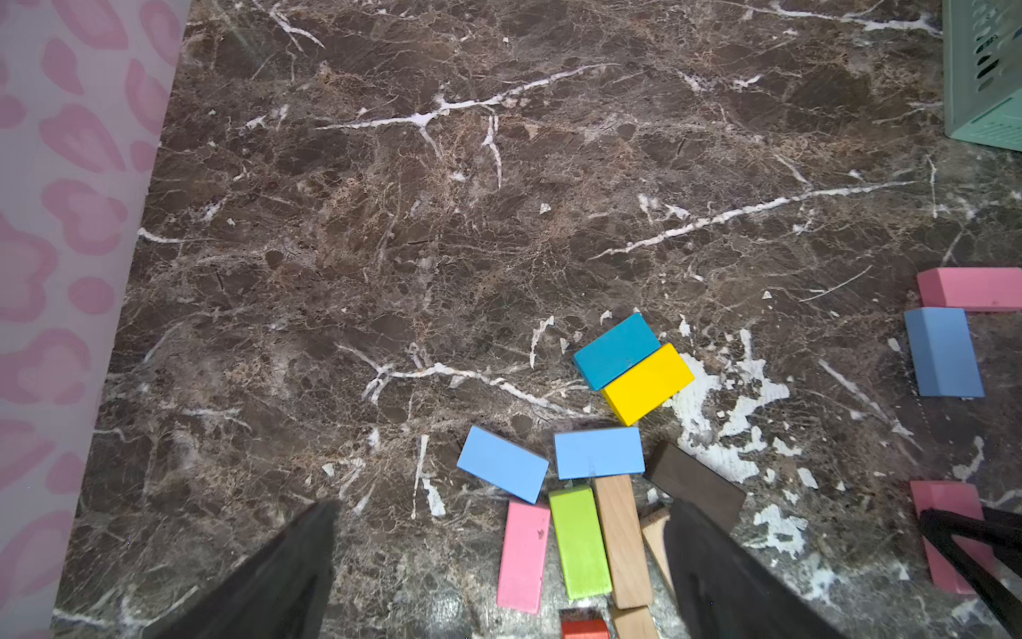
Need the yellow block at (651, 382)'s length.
around 6.2 centimetres
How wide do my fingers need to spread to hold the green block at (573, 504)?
around 3.0 centimetres
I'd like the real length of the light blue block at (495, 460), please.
around 6.0 centimetres
